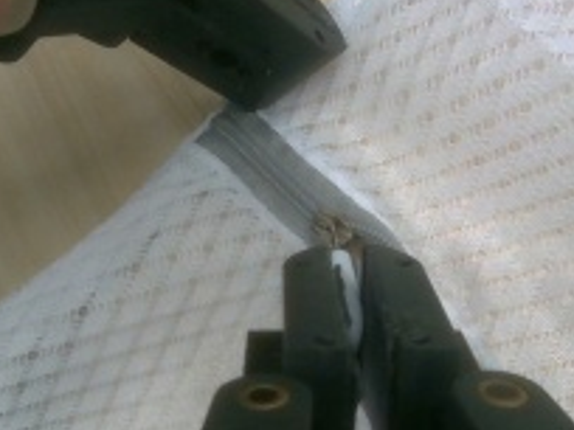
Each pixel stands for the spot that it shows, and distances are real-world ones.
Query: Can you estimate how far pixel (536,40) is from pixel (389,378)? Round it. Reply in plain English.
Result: They're about 8cm apart.
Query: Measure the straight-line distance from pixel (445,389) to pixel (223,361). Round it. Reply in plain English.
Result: roughly 6cm
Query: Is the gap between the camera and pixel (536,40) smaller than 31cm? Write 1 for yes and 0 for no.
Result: 1
